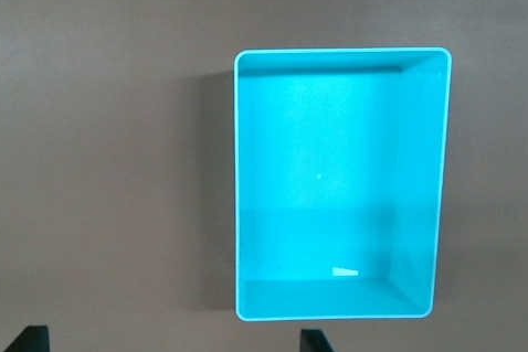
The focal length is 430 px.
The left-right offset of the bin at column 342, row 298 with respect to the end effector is 19.1 cm right.
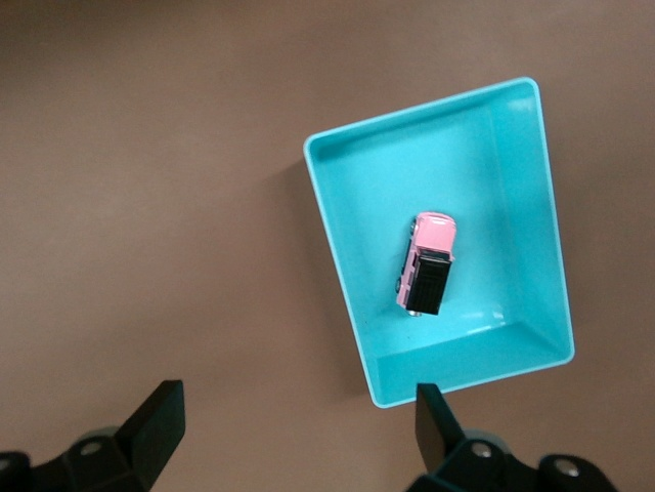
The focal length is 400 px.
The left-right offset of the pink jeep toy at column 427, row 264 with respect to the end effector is 12.8 cm right.
